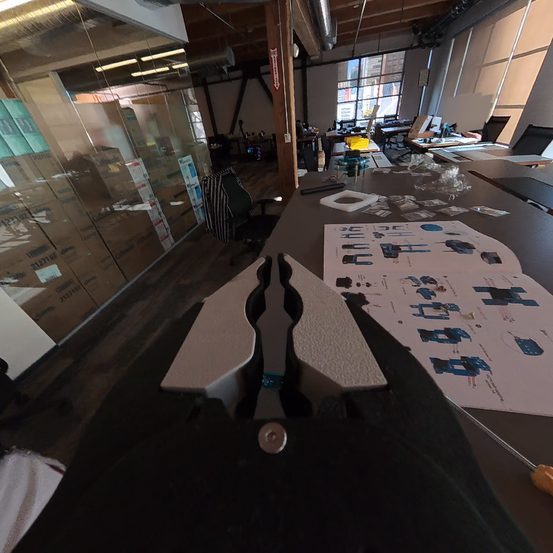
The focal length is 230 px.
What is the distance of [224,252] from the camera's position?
306.0cm

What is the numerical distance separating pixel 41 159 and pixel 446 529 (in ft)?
9.023

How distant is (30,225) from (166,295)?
112.7 centimetres

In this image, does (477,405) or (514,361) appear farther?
(514,361)

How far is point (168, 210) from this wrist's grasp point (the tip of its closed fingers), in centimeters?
353.4

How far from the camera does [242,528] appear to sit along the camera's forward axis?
0.128 feet

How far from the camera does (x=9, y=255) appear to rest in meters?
1.644

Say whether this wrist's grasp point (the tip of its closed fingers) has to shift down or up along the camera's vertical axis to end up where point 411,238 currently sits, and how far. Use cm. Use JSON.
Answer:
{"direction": "up", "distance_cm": 6.0}

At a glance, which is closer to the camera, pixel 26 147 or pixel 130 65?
pixel 26 147

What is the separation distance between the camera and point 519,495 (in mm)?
159

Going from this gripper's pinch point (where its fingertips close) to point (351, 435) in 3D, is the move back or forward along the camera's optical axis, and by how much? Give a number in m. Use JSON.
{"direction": "back", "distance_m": 0.103}

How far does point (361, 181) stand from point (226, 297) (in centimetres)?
91.2

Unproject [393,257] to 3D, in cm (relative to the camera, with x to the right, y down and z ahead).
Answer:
(20.1, -3.3, 39.8)

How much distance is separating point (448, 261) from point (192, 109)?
178.77 inches

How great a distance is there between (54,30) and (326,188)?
2914 mm

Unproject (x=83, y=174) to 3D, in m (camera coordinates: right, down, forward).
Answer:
(-1.765, -0.934, 2.117)

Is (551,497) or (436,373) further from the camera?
(436,373)

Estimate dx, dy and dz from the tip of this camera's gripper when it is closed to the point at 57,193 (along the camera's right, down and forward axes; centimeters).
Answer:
(-181.3, -67.1, 177.2)

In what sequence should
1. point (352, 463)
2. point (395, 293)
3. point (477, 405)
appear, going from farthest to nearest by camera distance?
point (395, 293) > point (477, 405) > point (352, 463)

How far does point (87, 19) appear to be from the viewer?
2135 mm

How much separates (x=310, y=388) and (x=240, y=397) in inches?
0.92

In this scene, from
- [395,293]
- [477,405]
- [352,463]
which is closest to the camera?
[352,463]

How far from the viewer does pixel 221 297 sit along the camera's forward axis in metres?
0.098

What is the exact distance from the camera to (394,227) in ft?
1.698

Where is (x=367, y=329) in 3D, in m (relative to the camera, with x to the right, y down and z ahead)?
(0.032, 0.019, 0.082)

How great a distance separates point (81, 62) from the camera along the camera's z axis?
2124 mm

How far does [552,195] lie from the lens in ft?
1.877
